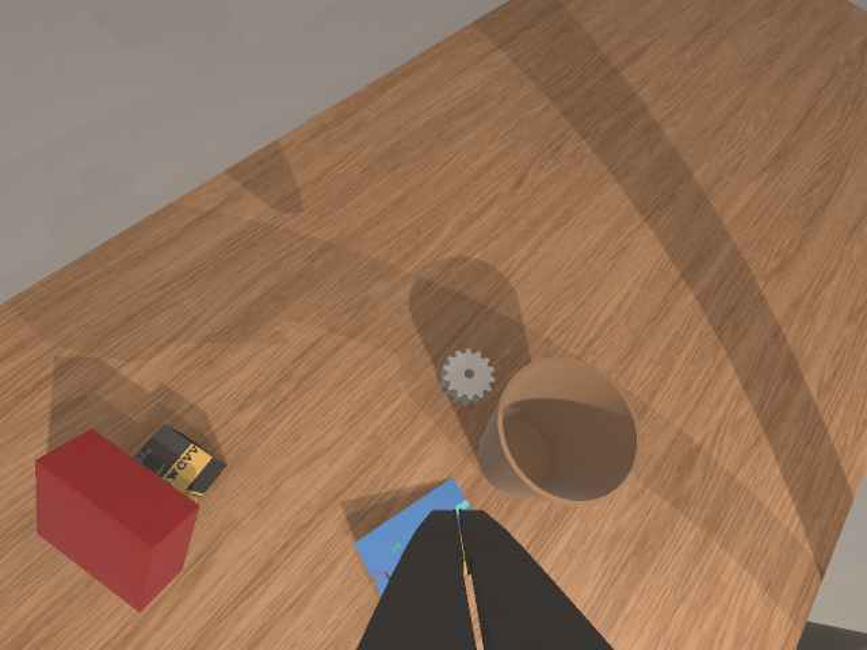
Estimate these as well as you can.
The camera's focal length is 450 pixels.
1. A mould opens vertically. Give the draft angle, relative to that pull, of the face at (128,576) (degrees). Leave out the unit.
36
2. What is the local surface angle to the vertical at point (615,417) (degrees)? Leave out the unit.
7
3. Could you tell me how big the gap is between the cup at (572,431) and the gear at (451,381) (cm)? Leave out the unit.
1.9
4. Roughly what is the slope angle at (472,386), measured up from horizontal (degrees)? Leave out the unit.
1
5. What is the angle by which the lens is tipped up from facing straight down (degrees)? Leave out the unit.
26
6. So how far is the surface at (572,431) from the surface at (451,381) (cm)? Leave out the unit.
10.1
